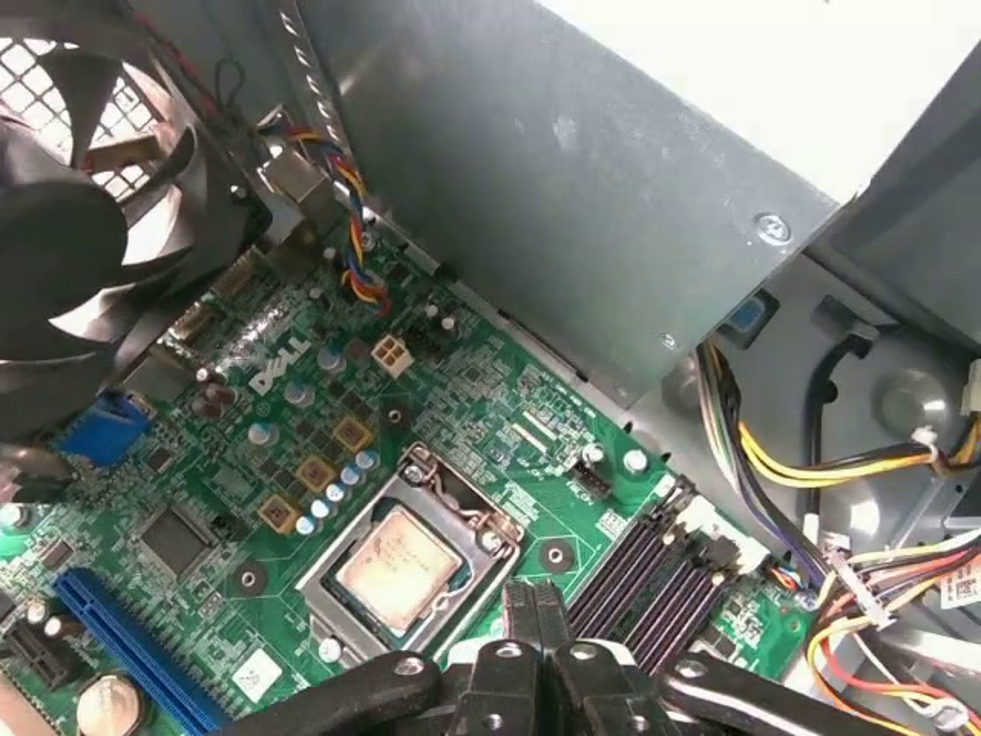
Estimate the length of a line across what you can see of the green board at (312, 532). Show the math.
Real size ≈ 16.1 cm
Endpoints: (192, 674), (491, 323)
Size in pixels = √((491 − 192)² + (674 − 323)²) = 461 px
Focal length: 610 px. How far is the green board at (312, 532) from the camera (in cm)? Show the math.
Distance = focal length × real size ÷ size in pixels = 610 × 16.1 ÷ 461 = 21.3 cm
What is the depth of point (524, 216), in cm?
16.4
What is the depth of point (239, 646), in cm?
20.8
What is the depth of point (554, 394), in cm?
22.7
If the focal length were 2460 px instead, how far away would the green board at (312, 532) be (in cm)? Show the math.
Distance = focal length × real size ÷ size in pixels = 2460 × 16.1 ÷ 461 = 85.9 cm
